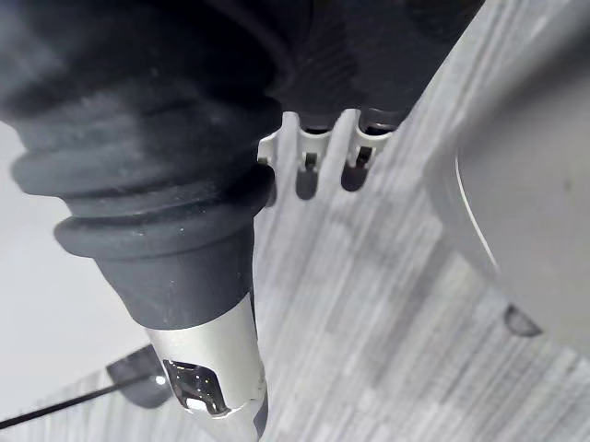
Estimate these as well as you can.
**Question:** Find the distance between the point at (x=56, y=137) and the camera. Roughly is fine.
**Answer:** around 0.04 meters

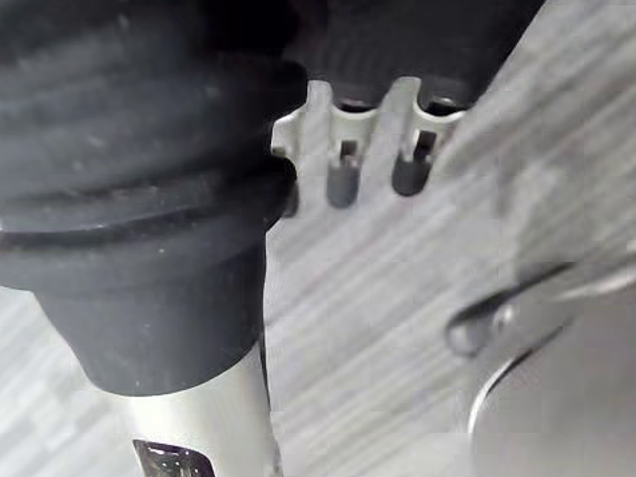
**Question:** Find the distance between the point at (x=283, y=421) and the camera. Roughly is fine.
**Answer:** around 0.58 meters

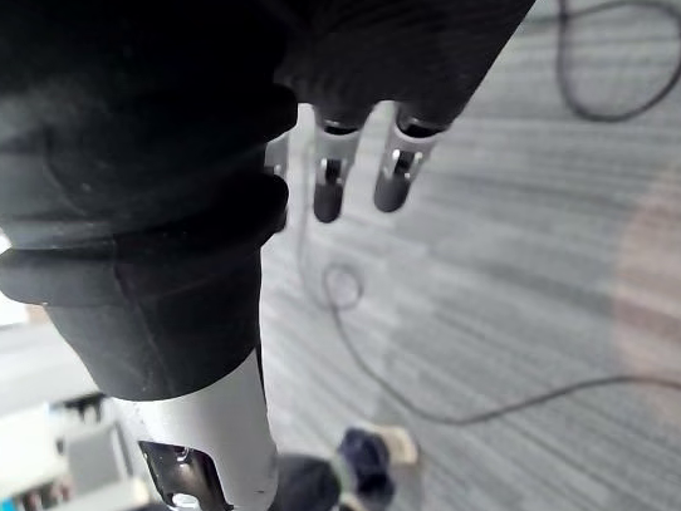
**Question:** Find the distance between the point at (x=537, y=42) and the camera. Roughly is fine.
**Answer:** around 0.61 meters

